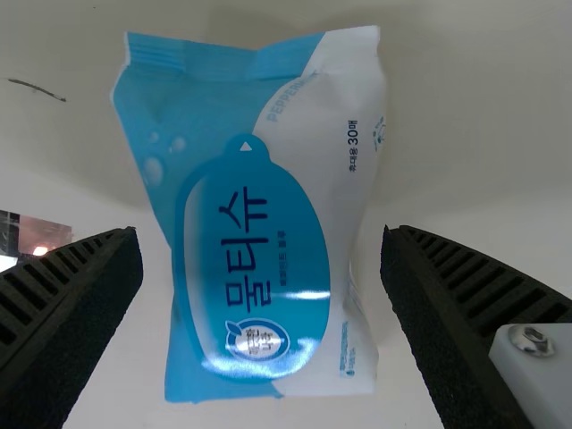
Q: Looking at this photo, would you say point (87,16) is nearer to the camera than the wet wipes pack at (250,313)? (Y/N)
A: N
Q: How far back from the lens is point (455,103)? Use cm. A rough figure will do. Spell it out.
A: fifteen centimetres
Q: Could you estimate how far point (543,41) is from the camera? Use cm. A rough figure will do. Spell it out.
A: fifteen centimetres
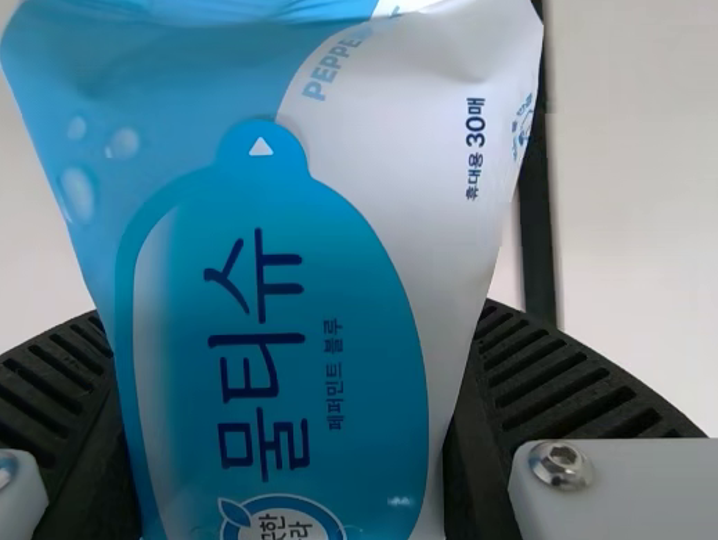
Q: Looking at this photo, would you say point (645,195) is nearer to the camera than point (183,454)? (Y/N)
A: N
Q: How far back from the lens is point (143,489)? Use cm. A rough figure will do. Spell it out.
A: eight centimetres
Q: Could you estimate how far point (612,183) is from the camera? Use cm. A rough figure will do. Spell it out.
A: twenty-five centimetres
